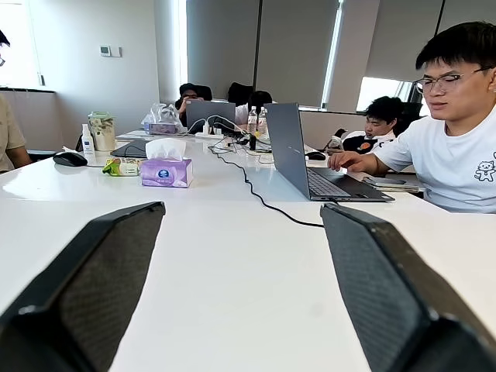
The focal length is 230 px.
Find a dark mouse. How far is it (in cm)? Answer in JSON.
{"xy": [70, 159], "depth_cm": 74.5}
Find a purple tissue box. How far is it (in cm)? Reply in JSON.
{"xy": [164, 171], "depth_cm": 61.5}
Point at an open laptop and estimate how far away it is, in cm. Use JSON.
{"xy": [291, 155], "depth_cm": 68.9}
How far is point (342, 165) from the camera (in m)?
0.929
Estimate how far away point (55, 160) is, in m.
0.753
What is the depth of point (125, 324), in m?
0.072
